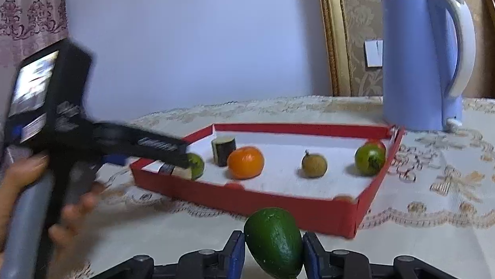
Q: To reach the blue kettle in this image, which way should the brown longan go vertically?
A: Up.
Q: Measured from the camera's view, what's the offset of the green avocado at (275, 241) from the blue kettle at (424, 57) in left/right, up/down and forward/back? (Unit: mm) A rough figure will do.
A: Left 231 mm, down 200 mm and back 259 mm.
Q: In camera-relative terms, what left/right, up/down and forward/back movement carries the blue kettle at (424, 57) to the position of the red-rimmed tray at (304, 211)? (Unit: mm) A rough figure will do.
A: Left 207 mm, down 202 mm and back 156 mm.
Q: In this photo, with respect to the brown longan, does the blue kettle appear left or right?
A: Right.
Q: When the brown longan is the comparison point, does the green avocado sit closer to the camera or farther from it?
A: Closer.
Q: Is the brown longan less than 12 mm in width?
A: No.
